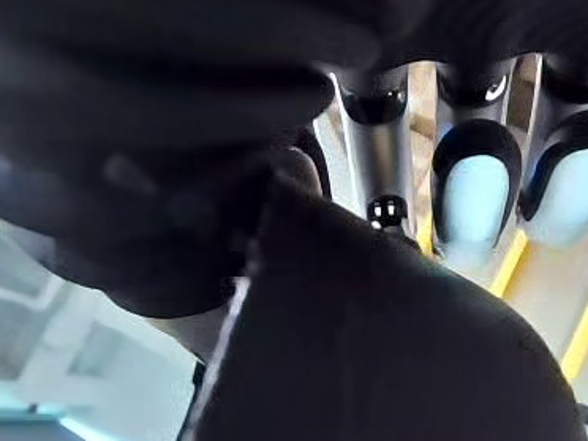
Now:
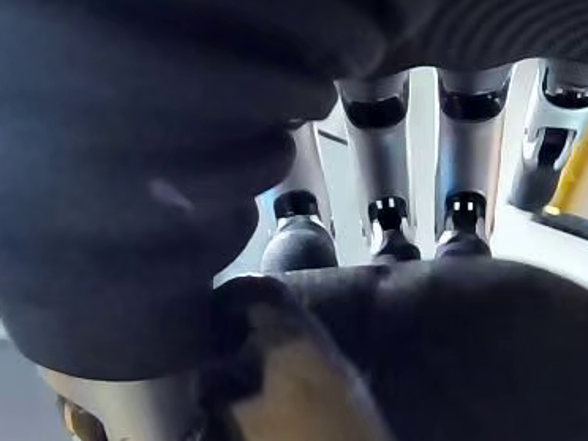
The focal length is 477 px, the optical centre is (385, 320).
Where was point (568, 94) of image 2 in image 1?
on the gripper
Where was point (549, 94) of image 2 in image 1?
on the gripper
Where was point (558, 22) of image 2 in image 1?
on the gripper
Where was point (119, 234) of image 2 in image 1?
on the gripper
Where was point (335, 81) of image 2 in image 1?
on the gripper
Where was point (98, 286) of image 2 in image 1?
on the gripper
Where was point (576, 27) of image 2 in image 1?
on the gripper
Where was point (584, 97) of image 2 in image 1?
on the gripper
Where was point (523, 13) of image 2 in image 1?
on the gripper
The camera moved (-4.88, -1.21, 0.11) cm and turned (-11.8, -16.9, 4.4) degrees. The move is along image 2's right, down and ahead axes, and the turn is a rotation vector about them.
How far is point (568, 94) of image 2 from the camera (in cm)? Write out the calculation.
Match in image 1: it moves with the camera, so can't triangulate
Depth ≈ 10.5 cm
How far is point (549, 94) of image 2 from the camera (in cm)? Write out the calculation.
Match in image 1: it moves with the camera, so can't triangulate
Depth ≈ 11.1 cm
